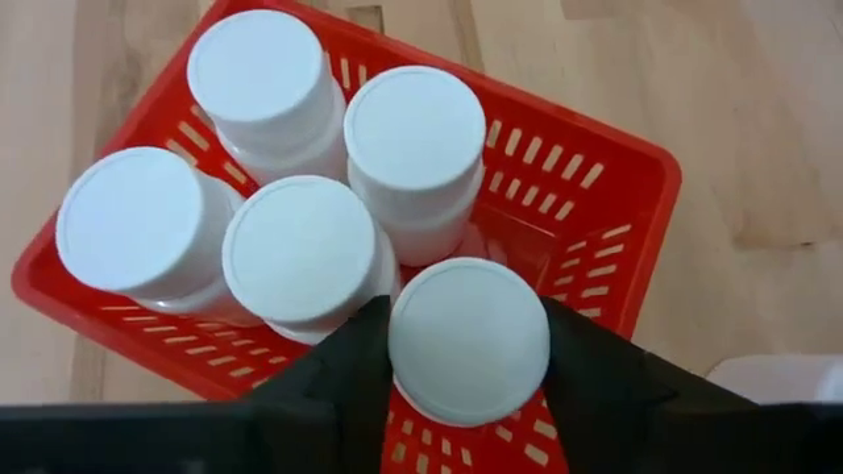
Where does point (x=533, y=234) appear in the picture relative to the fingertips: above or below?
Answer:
Above
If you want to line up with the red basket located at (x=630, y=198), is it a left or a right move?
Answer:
Right
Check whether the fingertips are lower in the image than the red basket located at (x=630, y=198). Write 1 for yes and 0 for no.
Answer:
1
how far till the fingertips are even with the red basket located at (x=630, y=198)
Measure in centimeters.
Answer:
3.0 cm
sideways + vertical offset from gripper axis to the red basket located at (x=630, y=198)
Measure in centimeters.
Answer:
5.2 cm right and 2.3 cm up
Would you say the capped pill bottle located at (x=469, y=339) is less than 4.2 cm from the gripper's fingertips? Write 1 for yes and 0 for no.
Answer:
1
